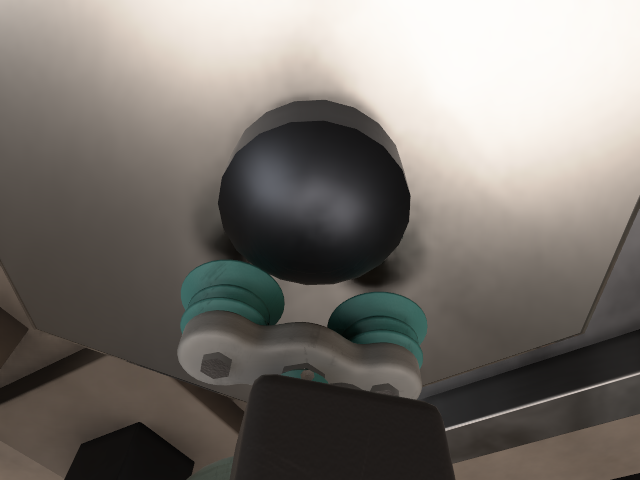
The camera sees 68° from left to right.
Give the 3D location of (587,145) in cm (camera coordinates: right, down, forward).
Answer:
(8.0, -2.8, 14.0)

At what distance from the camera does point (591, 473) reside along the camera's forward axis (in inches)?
15.08

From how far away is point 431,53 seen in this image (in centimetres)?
12.6

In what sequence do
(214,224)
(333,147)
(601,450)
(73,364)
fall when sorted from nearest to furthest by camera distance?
(333,147), (214,224), (73,364), (601,450)

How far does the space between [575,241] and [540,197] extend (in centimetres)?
2.4

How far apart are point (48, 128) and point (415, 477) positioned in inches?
5.44

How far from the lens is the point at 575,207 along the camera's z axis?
153 millimetres

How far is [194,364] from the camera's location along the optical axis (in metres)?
0.130

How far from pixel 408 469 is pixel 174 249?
4.81 inches

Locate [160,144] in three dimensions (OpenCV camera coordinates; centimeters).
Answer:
(-4.9, -2.9, 14.3)

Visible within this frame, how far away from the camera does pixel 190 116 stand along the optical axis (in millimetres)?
138

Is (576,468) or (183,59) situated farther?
(576,468)

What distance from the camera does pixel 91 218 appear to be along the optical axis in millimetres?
160

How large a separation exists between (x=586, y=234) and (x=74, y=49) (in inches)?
6.57

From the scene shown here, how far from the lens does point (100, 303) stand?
18.2 centimetres

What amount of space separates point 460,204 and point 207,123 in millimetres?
83

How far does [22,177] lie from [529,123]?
15.8cm

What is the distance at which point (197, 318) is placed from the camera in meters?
0.130

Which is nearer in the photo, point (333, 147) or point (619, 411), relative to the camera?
point (333, 147)

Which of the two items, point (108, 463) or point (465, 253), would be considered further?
point (108, 463)

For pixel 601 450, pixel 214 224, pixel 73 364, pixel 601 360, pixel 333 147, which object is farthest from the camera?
pixel 601 450

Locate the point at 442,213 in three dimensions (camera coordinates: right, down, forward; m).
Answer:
(0.040, -0.009, 0.155)

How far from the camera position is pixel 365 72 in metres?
0.129
